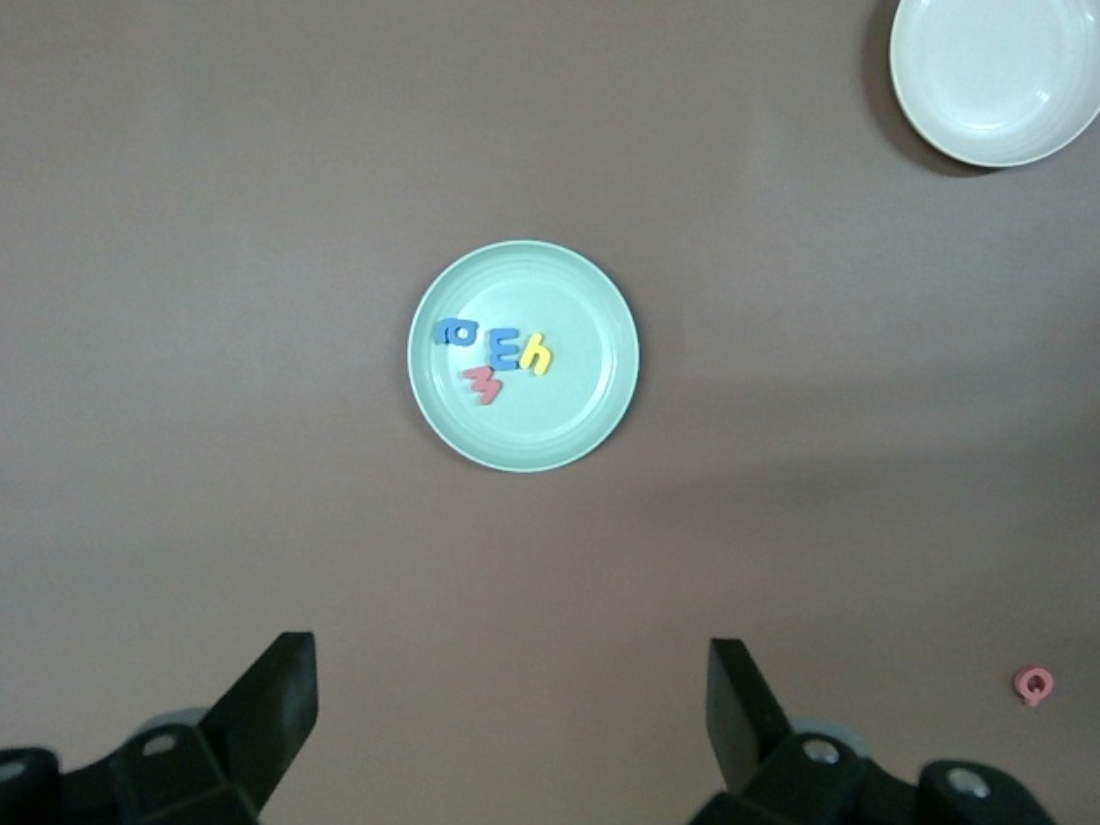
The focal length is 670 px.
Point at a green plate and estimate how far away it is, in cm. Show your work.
Location: (578, 301)
Opposite edges: (408, 356), (640, 356)
Size in pixels = 640 − 408 = 232 px
Actual size ≈ 20.2 cm
Depth = focal length × actual size ÷ size in pixels = 670 × 20.2 ÷ 232 = 58.3 cm
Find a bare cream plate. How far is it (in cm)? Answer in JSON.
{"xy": [997, 71], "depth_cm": 58.3}
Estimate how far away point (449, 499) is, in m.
0.614
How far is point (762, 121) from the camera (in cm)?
58.7
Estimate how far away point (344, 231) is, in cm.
58.6
